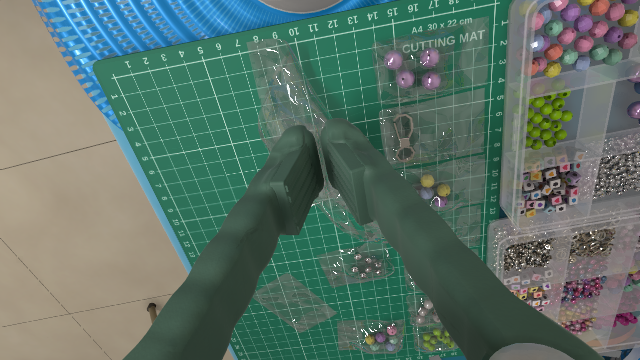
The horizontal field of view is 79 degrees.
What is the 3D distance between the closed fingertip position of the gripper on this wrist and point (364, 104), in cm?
5.6

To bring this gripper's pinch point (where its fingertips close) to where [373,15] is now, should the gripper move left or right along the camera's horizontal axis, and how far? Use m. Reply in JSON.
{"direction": "right", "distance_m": 0.026}

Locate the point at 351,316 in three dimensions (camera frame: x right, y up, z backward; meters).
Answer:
(0.026, -0.111, -0.314)

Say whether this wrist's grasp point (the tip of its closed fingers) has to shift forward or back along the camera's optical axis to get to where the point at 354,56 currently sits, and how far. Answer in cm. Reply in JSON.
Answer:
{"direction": "forward", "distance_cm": 2.6}

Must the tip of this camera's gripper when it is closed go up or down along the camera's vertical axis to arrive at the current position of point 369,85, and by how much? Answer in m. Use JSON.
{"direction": "up", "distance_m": 0.039}

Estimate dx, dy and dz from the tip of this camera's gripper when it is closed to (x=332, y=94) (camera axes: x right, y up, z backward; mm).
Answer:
(6, 35, -37)

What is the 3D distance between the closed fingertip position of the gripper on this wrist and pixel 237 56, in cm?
7.3

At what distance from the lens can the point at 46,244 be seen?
1.262 metres

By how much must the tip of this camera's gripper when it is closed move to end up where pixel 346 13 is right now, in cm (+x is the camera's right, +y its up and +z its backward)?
(1.2, 7.0, -1.5)

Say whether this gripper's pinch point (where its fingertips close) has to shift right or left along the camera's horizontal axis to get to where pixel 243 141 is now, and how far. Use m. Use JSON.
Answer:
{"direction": "left", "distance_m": 0.046}

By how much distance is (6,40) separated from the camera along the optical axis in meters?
0.922

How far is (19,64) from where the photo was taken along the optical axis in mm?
952

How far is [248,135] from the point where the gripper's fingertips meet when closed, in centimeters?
6.8

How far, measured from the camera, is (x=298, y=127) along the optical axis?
0.161 meters

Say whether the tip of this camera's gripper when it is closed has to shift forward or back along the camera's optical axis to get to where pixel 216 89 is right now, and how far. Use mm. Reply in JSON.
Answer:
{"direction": "forward", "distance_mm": 36}

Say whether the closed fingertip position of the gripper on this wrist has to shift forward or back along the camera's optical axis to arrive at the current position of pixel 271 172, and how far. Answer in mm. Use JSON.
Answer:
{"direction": "back", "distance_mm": 32}

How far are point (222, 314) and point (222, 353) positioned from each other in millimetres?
10

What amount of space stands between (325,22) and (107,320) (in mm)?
1625

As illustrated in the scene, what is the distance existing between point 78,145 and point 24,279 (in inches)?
25.00

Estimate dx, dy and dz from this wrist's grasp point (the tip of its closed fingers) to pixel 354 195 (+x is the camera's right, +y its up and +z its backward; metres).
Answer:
(0.012, -0.018, 0.037)
